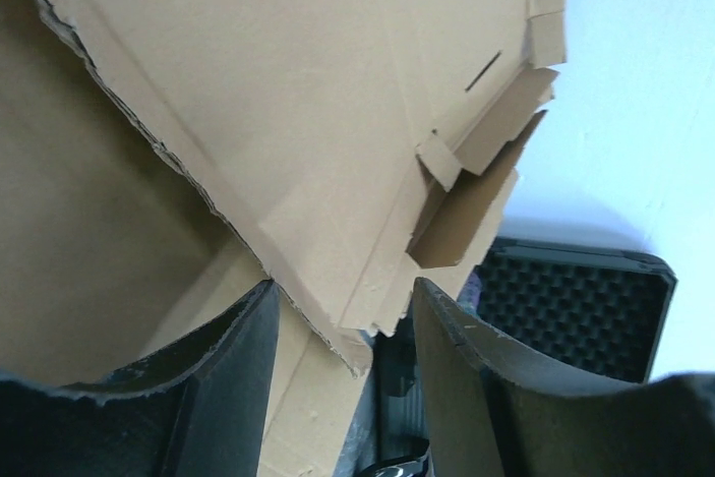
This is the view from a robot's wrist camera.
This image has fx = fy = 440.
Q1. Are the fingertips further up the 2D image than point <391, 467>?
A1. yes

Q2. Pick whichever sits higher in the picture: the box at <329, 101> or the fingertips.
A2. the box at <329, 101>

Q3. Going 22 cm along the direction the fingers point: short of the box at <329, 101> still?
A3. no

